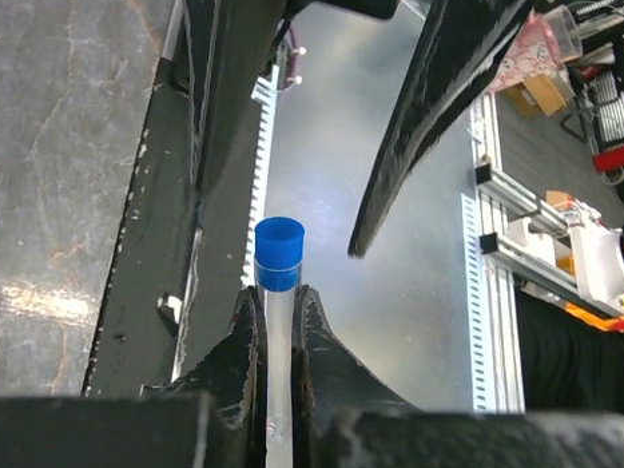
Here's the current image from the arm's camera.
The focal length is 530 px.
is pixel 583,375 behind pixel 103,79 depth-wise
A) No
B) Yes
B)
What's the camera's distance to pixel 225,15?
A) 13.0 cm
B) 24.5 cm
A)
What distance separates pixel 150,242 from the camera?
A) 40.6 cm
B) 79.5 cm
A)
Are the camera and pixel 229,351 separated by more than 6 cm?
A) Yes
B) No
A)
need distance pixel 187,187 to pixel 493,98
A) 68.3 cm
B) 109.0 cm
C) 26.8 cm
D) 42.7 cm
A)
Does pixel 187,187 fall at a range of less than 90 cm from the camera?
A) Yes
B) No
A)
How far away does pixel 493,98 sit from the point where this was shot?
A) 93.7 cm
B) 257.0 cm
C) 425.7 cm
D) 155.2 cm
A)
